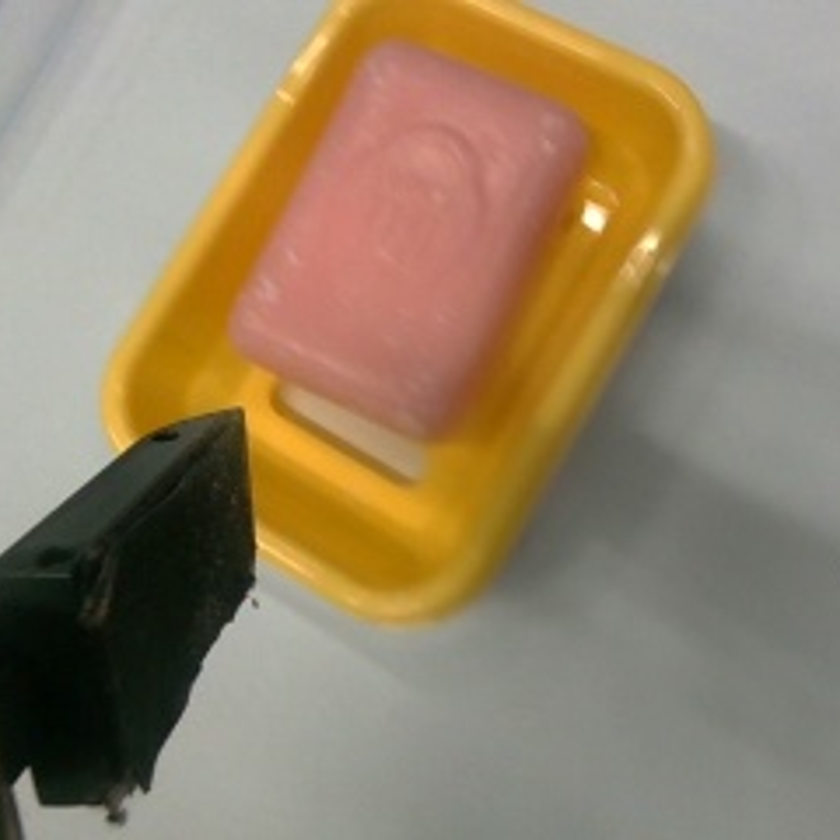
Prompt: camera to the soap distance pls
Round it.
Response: 6 inches

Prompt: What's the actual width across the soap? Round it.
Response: 2 inches

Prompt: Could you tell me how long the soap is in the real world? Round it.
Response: 3 inches

